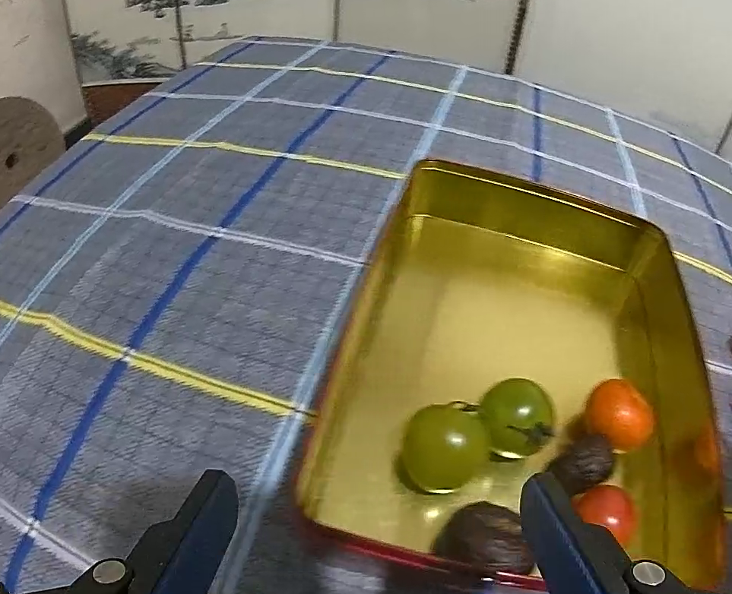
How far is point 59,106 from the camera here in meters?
1.36

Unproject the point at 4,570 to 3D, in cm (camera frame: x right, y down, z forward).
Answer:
(-17.4, 12.1, 14.1)

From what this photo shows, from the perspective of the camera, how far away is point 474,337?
252 millimetres

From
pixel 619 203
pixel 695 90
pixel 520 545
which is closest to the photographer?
pixel 520 545

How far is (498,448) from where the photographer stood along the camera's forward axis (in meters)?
0.19

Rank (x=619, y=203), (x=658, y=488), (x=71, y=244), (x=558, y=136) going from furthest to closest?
(x=558, y=136) > (x=619, y=203) > (x=71, y=244) > (x=658, y=488)

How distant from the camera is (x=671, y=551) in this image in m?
0.16

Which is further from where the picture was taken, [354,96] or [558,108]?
[558,108]

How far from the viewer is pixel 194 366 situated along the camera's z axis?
0.23 meters

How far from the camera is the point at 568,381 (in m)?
0.23

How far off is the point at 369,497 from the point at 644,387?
0.17 m

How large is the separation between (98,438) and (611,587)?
224mm

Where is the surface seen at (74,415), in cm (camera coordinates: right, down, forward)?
(-15.3, 5.7, 20.4)

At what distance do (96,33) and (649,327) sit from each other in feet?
5.64

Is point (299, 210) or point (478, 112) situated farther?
point (478, 112)

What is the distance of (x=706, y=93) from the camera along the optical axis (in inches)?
27.80

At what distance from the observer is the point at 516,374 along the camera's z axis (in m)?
0.24

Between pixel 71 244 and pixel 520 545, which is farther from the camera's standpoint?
pixel 71 244

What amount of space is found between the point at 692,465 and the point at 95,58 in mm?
1823

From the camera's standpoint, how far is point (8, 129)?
109.4 cm

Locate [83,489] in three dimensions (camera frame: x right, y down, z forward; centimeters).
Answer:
(-13.5, 8.7, 17.8)

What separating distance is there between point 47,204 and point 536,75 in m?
0.89

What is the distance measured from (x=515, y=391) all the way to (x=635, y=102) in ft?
2.97
